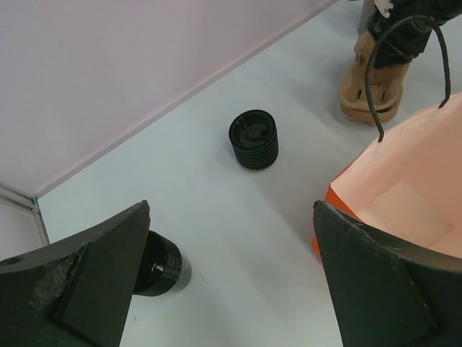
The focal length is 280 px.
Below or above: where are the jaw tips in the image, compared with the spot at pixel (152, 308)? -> above
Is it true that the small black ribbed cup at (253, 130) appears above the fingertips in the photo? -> yes
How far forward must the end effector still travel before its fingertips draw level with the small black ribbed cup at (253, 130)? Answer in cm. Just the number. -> 33.4
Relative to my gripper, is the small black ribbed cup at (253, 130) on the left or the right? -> right
